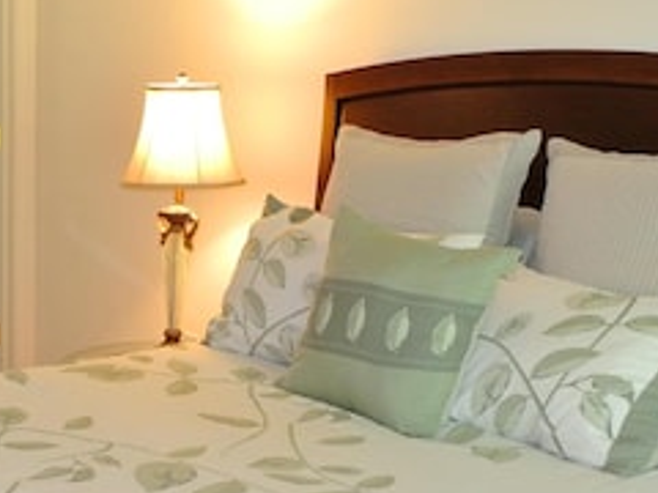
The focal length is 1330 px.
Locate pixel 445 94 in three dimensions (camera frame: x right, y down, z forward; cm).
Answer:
(28, -38, 345)

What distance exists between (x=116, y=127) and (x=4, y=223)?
624 mm

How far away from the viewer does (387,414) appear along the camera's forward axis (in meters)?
2.63

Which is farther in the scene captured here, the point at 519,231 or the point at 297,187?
the point at 297,187

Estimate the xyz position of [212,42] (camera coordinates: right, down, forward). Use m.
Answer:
(-0.36, -0.62, 4.13)

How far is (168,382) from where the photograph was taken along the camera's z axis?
292 centimetres

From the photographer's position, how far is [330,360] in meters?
2.75

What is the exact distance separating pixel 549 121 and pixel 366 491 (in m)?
1.28

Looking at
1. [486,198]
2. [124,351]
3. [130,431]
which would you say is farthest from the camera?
[124,351]

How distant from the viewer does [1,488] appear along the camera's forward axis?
215cm

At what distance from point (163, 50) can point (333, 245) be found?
1613mm

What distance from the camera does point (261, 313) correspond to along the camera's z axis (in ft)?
10.3

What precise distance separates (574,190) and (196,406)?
0.92 metres

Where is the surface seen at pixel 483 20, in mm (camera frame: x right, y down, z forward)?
(371, -552, 3430)

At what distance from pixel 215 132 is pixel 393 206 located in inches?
30.9

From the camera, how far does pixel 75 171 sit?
183 inches

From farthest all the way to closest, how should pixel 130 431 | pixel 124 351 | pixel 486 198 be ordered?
1. pixel 124 351
2. pixel 486 198
3. pixel 130 431

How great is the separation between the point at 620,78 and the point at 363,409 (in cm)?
100

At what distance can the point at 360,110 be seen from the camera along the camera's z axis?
3.65 metres

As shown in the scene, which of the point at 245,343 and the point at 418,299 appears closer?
the point at 418,299

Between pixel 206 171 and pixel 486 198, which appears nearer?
pixel 486 198

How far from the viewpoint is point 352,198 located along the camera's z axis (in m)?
3.31

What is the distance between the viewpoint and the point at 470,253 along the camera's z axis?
107 inches
